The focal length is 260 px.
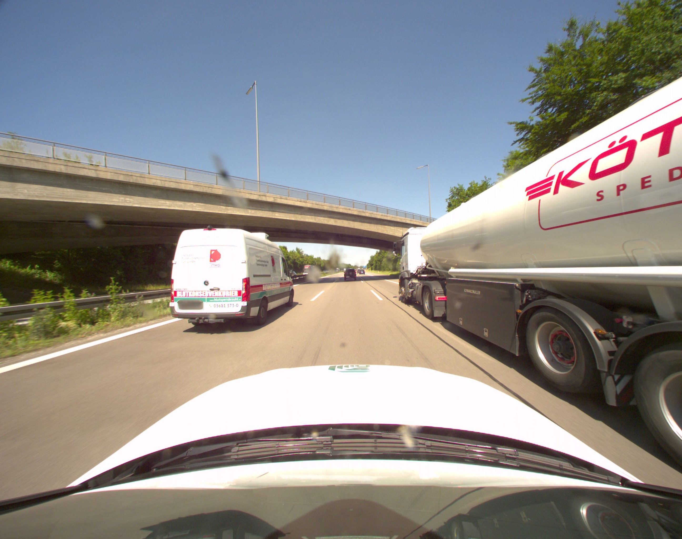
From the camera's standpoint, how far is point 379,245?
157 ft

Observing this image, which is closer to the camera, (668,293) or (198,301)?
(668,293)

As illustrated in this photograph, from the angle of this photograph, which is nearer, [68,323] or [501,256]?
[501,256]

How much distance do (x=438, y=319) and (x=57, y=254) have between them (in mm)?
38317

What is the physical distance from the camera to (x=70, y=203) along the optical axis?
590 inches

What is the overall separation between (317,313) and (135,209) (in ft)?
54.6

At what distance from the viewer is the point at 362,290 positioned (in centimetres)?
1880

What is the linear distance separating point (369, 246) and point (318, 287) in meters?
28.2

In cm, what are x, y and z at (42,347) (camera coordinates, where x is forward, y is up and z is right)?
(524, -161, -624)

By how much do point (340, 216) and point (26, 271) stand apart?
31893 mm

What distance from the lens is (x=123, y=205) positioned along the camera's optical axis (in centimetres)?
1638

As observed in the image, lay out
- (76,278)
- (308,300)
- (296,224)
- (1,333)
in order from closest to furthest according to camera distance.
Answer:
(1,333), (308,300), (296,224), (76,278)

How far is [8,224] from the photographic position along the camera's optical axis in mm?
19536

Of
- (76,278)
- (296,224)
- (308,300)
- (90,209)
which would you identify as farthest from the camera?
(76,278)

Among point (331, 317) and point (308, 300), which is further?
point (308, 300)

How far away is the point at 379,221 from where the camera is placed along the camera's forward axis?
32627mm

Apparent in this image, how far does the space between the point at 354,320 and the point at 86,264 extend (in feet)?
119

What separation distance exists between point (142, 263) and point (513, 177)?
44726mm

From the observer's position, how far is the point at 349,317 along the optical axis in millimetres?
8095

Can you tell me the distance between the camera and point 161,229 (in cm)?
2557

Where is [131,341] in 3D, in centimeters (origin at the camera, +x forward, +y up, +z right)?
(552, -157, -465)

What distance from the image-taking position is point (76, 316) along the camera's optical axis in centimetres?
692

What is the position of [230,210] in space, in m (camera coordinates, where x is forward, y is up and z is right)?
(20.61, 4.59, -9.33)
